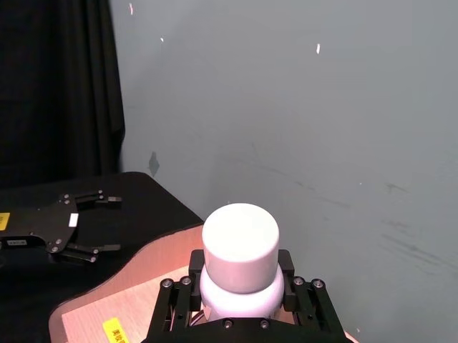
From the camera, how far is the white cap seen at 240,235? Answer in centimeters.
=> 12.2 cm
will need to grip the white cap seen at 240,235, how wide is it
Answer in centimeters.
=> 3.1 cm
